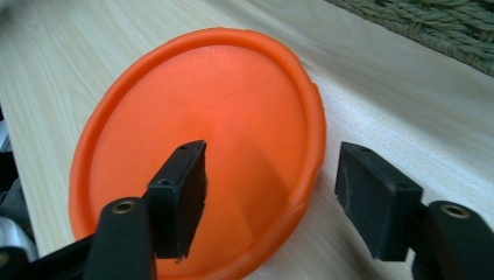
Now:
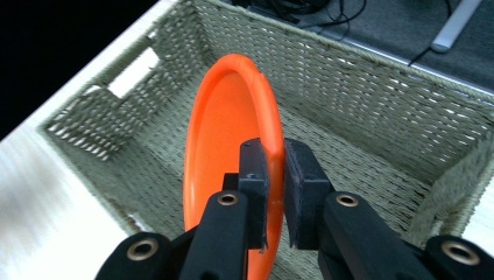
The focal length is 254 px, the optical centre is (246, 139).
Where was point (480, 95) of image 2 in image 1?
out of view
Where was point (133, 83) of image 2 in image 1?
out of view
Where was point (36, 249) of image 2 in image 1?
[67, 12]
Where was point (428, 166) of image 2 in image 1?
out of view
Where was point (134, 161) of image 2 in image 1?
out of view
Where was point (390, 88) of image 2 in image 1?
out of view
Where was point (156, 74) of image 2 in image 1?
out of view
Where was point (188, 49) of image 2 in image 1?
out of view
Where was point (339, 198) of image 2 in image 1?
on the gripper
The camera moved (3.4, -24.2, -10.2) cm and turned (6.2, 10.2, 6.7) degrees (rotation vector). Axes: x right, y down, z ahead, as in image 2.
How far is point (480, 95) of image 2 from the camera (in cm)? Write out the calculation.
In image 1: out of view, so can't triangulate
Estimated depth ≈ 20.4 cm
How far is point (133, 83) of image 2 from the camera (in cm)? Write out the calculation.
In image 1: out of view, so can't triangulate
Estimated depth ≈ 46.3 cm
